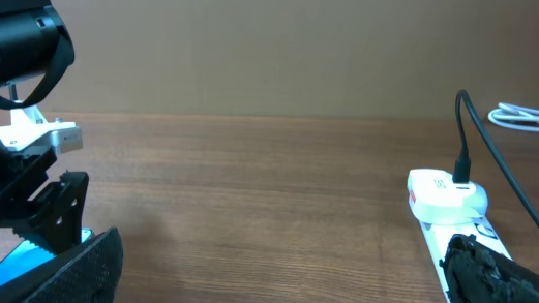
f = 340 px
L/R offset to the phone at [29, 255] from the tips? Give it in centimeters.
Close to 25.2 cm to the left.
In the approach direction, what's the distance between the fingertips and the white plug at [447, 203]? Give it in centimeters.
It's 19.6 cm.
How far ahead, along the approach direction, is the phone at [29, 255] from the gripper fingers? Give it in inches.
About 6.7 in along the axis.
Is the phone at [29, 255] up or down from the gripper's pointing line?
In the tool frame, pointing straight at the phone at [29, 255] requires the gripper to move down.
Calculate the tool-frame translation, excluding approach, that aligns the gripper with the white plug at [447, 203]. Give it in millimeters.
Move 158 mm to the right and 133 mm down.
